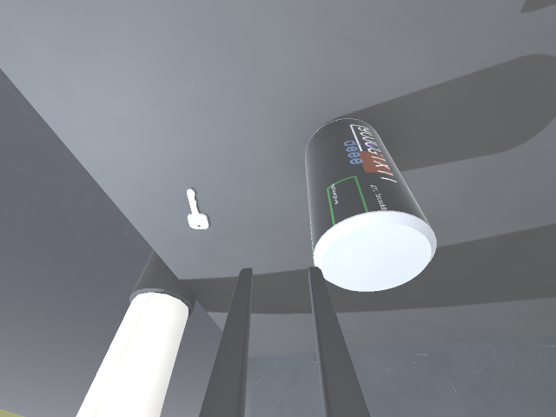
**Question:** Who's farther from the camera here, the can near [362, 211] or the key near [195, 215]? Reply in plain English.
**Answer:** The key lies farther out.

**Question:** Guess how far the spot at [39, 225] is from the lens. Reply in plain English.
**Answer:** It's 120.5 centimetres away.

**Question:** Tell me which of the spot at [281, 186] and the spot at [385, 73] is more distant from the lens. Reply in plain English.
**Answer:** My answer is the spot at [281, 186].

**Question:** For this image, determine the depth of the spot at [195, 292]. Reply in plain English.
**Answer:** The camera is 39.5 centimetres from the spot at [195, 292].

